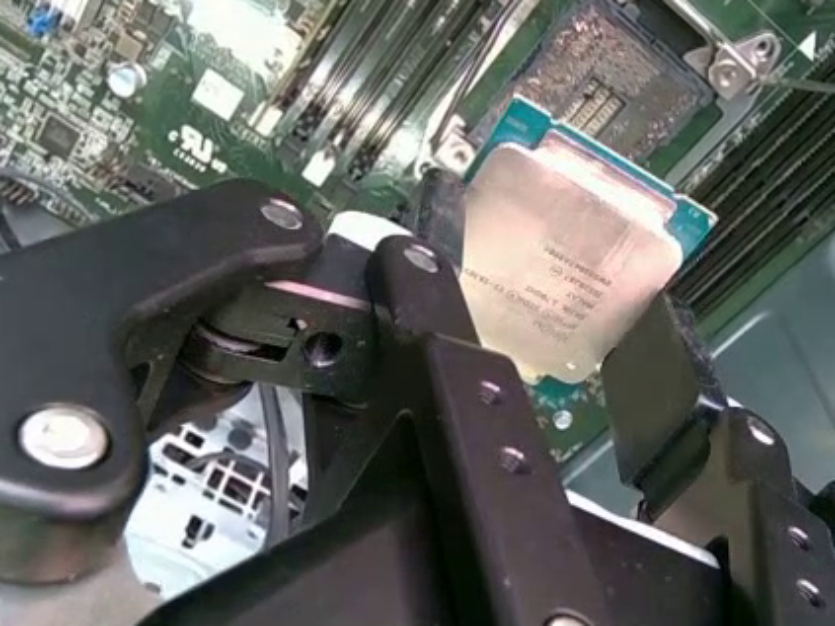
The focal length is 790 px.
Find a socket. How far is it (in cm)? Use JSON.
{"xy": [620, 74], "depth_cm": 23.5}
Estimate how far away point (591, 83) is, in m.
0.237
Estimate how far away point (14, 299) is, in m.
0.071
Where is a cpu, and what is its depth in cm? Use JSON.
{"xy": [565, 263], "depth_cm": 14.8}
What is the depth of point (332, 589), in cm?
6.3
